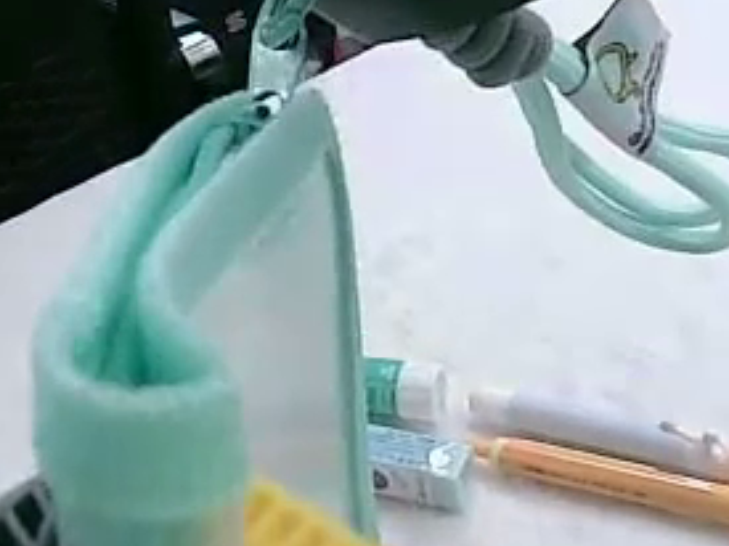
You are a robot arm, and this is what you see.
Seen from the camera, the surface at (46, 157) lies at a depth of 95.1 cm.
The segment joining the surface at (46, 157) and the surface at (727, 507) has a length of 70.1 cm.
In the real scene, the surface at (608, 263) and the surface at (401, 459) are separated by 13.1 cm, point to point.
